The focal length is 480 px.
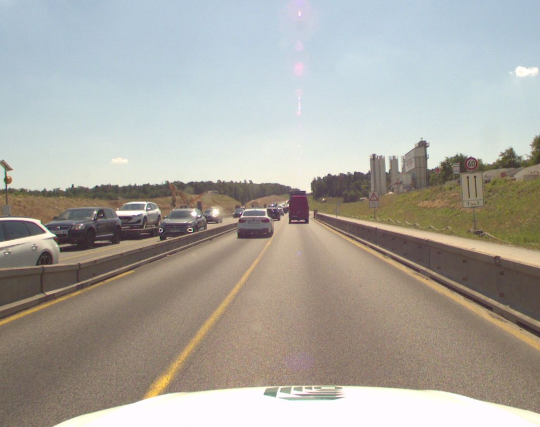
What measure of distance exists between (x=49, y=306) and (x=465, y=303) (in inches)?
259

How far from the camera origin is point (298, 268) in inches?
474

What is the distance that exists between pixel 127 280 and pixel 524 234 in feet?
67.3

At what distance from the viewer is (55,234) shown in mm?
11354

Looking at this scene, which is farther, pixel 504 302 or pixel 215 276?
pixel 215 276

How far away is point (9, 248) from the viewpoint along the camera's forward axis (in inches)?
369

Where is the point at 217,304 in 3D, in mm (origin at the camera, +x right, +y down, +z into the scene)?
(-817, 1432, 7787)

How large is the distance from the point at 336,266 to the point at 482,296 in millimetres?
5294

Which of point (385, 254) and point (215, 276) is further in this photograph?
point (385, 254)

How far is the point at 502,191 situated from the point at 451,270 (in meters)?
32.3

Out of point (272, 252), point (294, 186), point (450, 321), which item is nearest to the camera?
point (450, 321)

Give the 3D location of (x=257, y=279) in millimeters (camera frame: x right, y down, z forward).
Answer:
(-226, 1382, 10304)

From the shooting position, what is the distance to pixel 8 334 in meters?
6.25

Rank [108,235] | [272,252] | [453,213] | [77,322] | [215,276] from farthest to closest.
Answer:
[453,213], [108,235], [272,252], [215,276], [77,322]

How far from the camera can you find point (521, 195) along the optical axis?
110ft

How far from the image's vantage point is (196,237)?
68.9 feet

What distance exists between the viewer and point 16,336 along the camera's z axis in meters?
6.12

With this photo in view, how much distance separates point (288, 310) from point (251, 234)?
702 inches

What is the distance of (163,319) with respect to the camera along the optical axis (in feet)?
22.1

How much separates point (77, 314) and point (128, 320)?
106cm

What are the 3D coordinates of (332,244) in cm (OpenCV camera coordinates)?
(264, 126, 1971)

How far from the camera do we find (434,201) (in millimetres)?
50994

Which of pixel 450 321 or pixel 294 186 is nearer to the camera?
pixel 450 321
